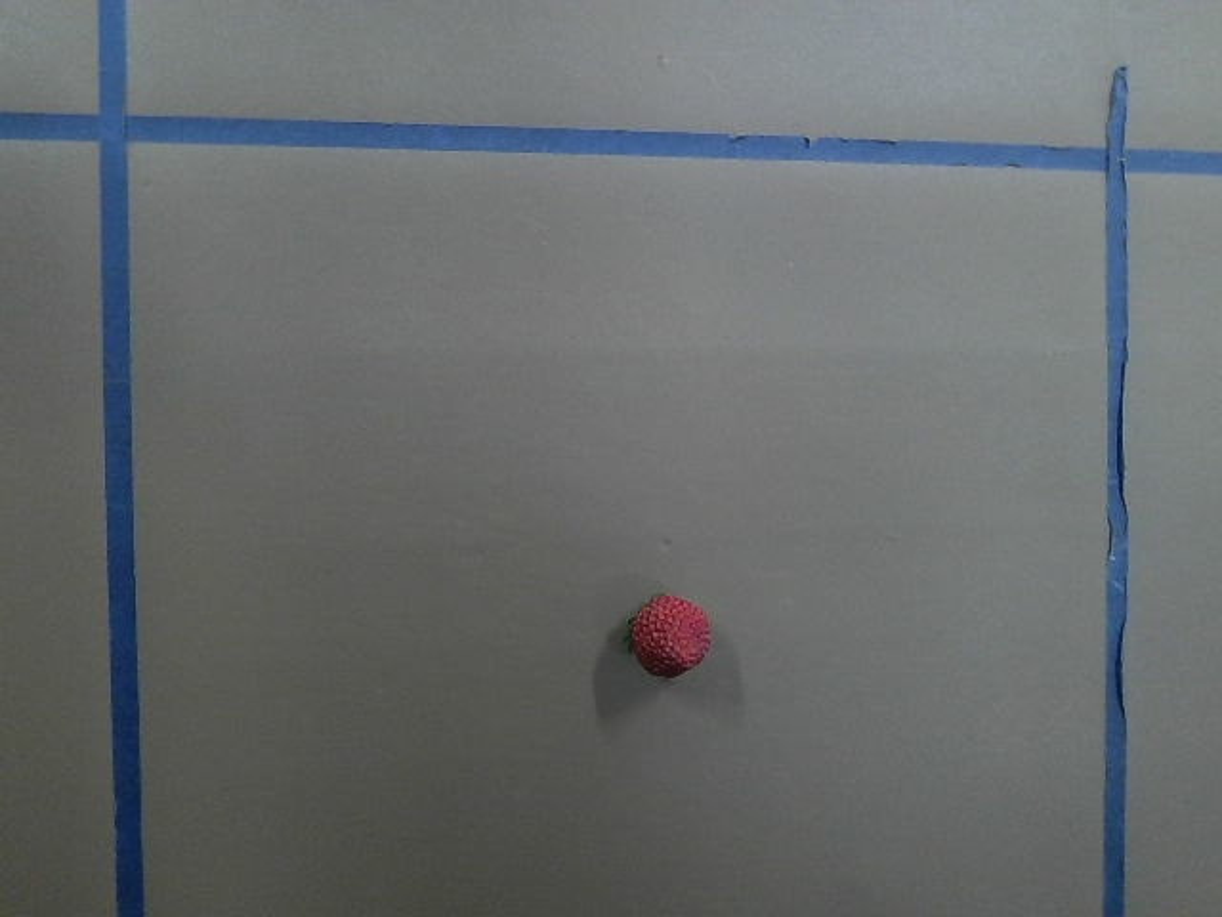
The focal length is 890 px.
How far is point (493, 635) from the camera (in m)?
0.346
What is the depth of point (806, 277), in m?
0.359
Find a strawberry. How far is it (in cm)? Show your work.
Location: (669, 639)
Endpoints: (641, 664), (698, 608)
Size in pixels = sqrt((698 - 641)^2 + (664 - 608)^2) = 80 px
Actual size ≈ 3.0 cm
Distance = focal length * actual size / size in pixels = 890 * 3.0 / 80 = 33.4 cm
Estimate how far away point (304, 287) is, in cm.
33.5
